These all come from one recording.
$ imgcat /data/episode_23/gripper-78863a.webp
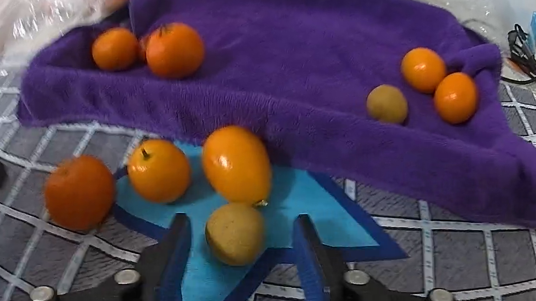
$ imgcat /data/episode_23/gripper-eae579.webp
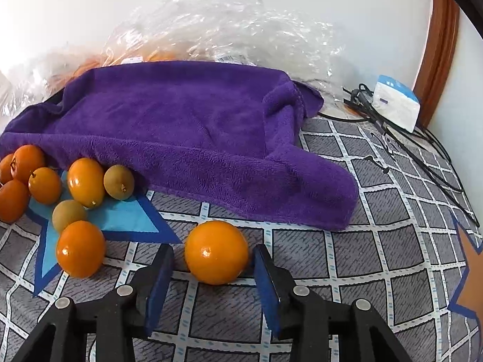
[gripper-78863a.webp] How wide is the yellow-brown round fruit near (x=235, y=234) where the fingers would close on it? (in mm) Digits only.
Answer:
25
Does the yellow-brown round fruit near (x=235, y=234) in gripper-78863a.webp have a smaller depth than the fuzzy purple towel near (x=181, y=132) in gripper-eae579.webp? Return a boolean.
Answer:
true
